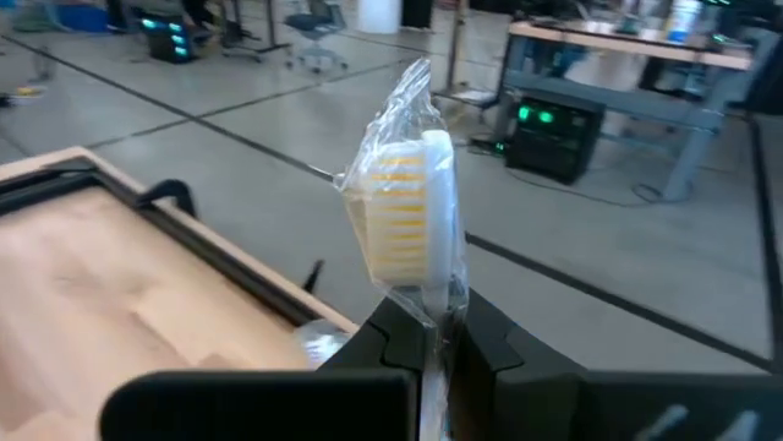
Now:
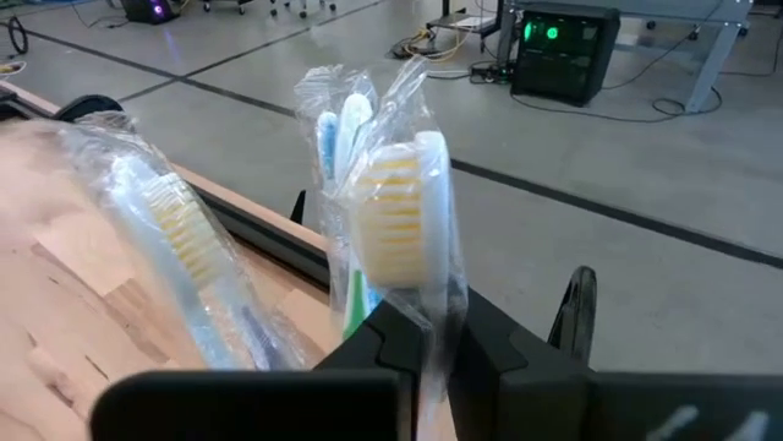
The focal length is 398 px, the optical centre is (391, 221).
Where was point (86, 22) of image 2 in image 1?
[111, 55]
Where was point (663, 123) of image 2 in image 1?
[642, 208]
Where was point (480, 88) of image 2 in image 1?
[477, 158]
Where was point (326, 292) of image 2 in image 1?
hidden
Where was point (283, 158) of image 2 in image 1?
[287, 208]
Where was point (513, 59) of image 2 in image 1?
[509, 134]
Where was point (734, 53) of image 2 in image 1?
[708, 149]
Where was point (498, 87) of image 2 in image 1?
[494, 159]
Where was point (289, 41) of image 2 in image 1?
[300, 93]
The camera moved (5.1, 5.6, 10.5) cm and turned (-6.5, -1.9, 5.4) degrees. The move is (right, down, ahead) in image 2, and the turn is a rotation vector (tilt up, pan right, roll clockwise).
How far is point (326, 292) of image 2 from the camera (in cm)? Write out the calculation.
Same point in image 1: hidden, so can't triangulate
Depth ~ 29.2 cm
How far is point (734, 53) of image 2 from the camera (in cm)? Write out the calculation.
Same point in image 1: (708, 149)
Lens distortion: small
Corrected for the turn = (708, 149) rotated by (6.5, 1.9, -5.4) degrees = (730, 66)
Parallax in y = 66 - 53 = 13 px
Pixels from centre = 66 - 221 = -155 px
Depth = (focal length * move down - pixels from centre * move ahead) / parallax = (398 * 5.6 - (-155) * 10.5) / 13 = (2228.8 - (-1627.5)) / 13 = 3856.3 / 13 = 296.6 cm
